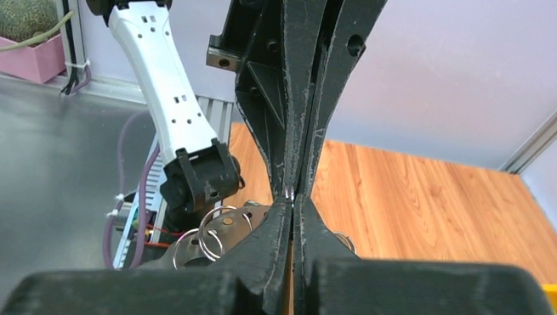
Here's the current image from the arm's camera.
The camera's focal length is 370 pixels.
more distant: the surface at (519, 133) or the surface at (119, 52): surface at (519, 133)
more distant: the surface at (404, 149) or the surface at (453, 64): surface at (404, 149)
more distant: the surface at (2, 19) or the surface at (472, 94): surface at (472, 94)
the surface at (214, 90) distance from lens (inches): 29.8
the surface at (214, 90) ↔ the surface at (404, 149) distance (inches): 18.2
line length the surface at (472, 94) to the surface at (519, 133) (inches): 7.6
